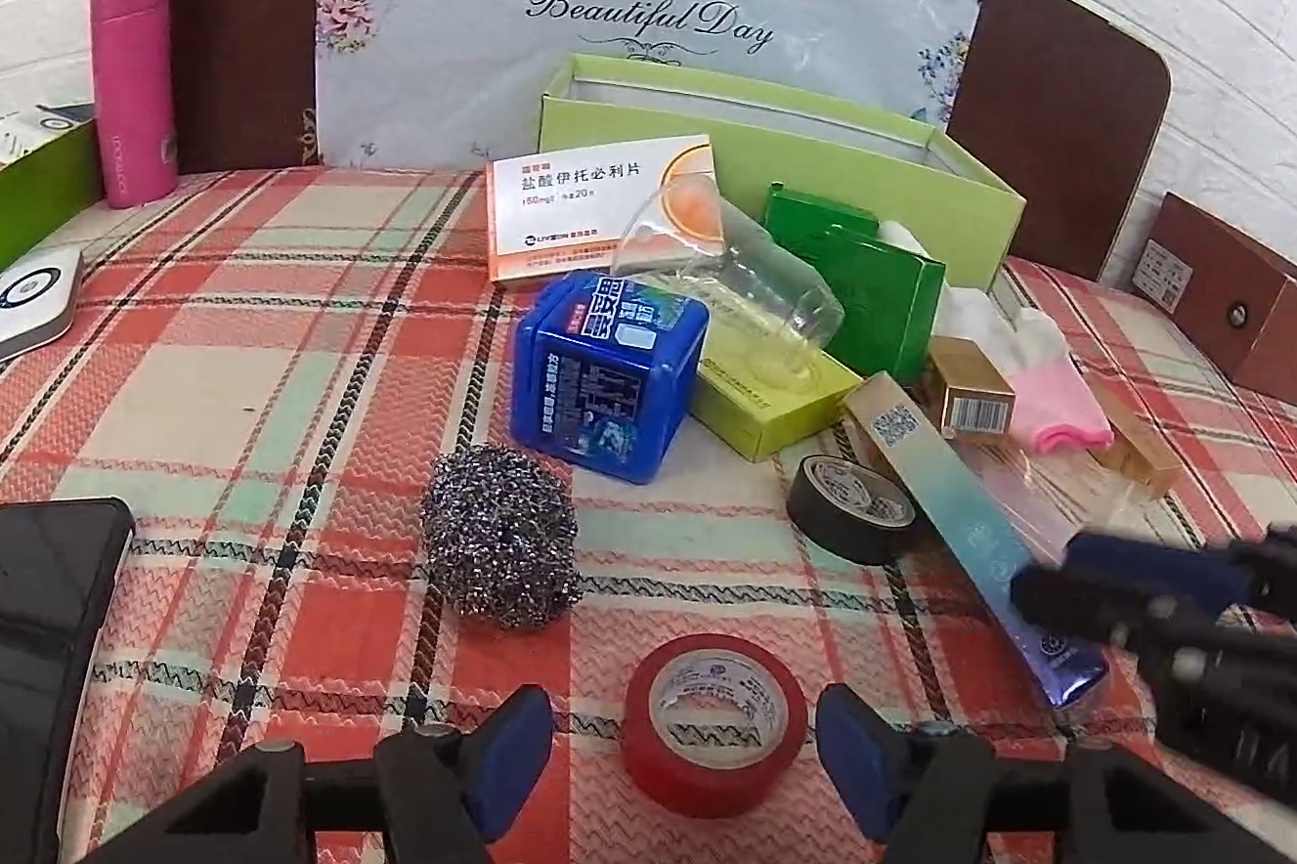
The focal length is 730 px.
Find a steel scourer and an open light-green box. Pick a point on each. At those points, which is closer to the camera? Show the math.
Steel scourer: pixel (499, 546), depth ≈ 17.6 cm
Open light-green box: pixel (790, 143), depth ≈ 33.7 cm
Compare the depths: 17.6 < 33.7
Closer to the camera: steel scourer
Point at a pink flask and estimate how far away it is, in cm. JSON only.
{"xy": [133, 77], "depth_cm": 32.3}
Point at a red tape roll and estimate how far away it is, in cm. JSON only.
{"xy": [715, 724], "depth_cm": 19.3}
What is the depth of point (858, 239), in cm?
31.1
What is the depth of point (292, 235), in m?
0.353
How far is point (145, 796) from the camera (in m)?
0.137
